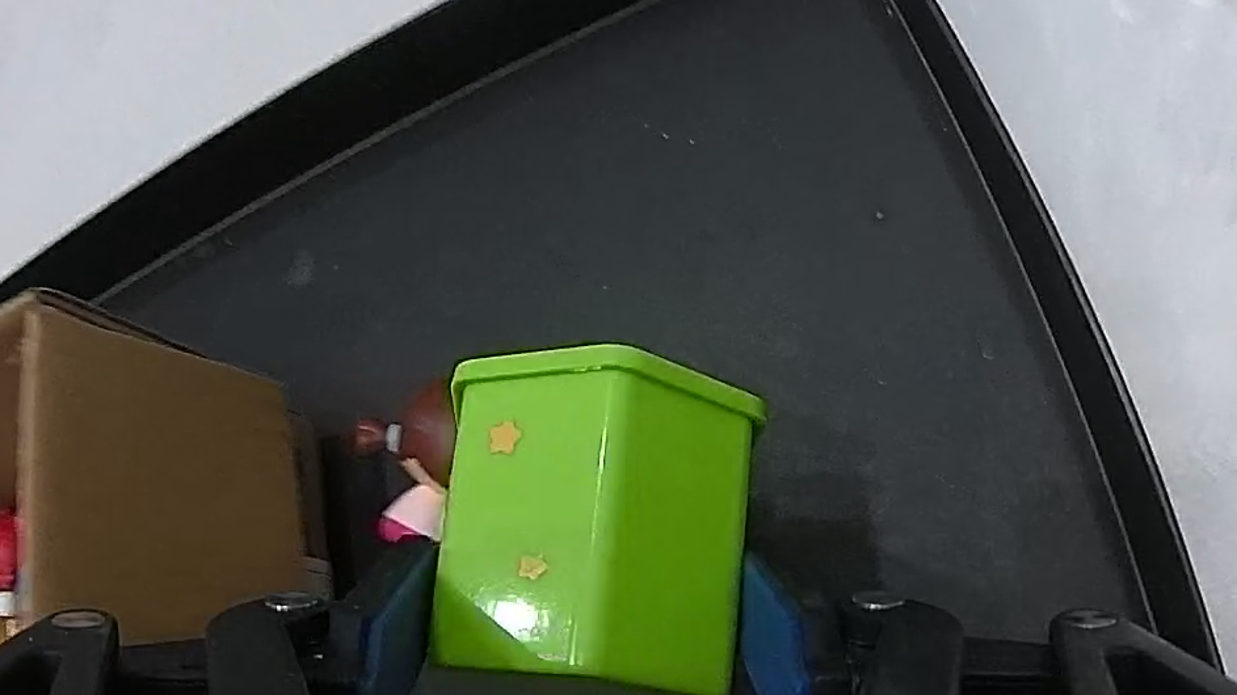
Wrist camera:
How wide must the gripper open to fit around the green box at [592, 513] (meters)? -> 0.040 meters
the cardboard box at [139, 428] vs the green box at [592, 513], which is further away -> The cardboard box
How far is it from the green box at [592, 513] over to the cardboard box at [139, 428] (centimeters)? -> 10.7 centimeters
